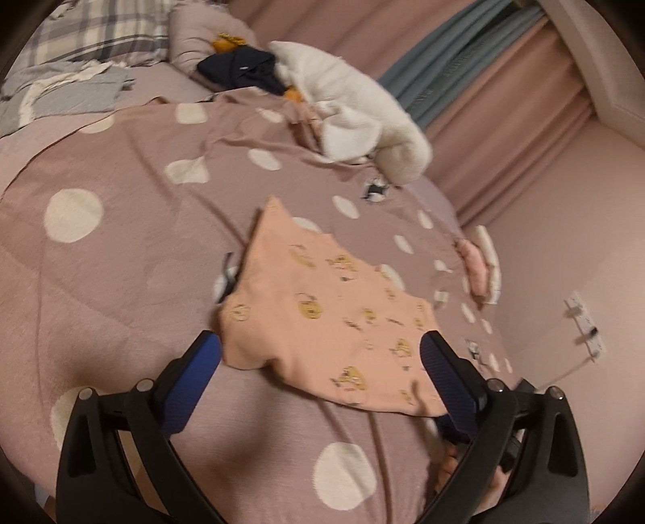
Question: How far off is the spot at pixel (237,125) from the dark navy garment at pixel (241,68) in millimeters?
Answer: 254 mm

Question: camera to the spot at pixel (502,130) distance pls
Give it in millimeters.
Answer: 1086 mm

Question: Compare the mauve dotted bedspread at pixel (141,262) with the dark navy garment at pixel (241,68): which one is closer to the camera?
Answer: the mauve dotted bedspread

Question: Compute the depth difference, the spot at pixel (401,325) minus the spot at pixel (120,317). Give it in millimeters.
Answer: 205 mm

